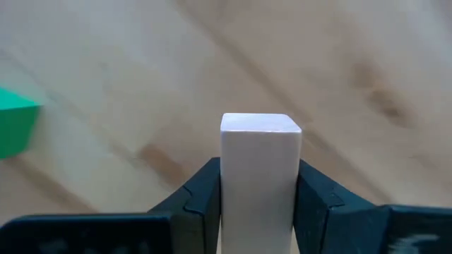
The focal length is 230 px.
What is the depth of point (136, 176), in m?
0.140
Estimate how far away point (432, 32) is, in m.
0.130
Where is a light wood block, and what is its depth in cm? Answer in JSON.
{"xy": [260, 162], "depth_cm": 8.0}
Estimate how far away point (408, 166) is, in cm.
14.5
